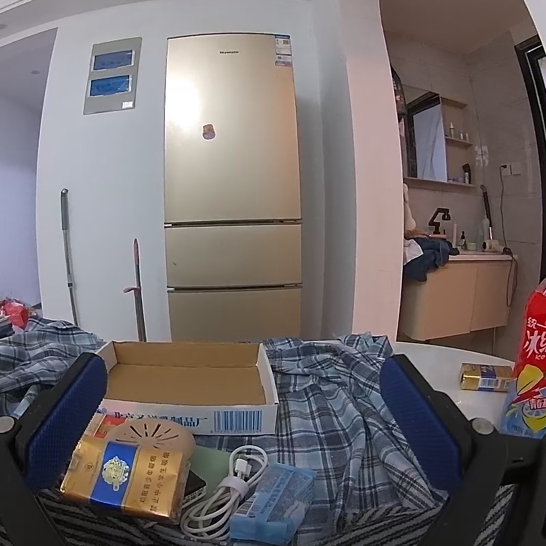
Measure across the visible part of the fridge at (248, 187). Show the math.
Real size ≈ 51.4 cm
Edge pixels: (165, 187), (299, 187)
Size in pixels = 299 - 165 = 134 px
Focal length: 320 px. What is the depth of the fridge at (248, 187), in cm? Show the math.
Depth = focal length × real size / size in pixels = 320 × 51.4 / 134 = 122.7 cm
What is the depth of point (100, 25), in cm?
153.9
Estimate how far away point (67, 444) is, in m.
0.072
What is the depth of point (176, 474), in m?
0.175
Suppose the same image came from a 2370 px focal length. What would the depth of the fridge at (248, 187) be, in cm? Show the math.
Depth = focal length × real size / size in pixels = 2370 × 51.4 / 134 = 909.1 cm
